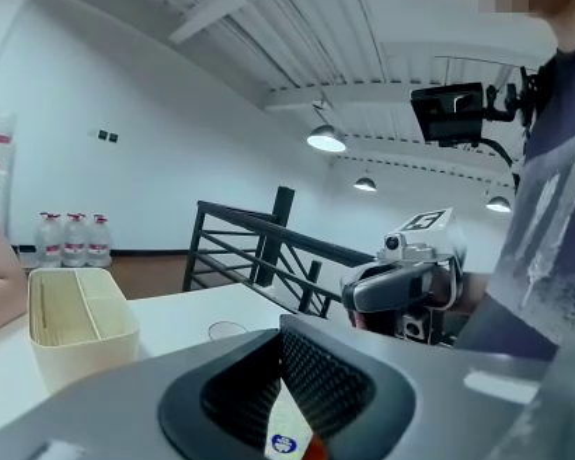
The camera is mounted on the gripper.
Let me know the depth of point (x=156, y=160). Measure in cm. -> 214.0 cm
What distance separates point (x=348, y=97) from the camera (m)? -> 2.605 m
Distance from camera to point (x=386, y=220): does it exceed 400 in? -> no
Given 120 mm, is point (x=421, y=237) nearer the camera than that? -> no
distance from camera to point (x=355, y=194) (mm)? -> 4286 mm
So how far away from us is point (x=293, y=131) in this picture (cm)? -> 384.5 cm
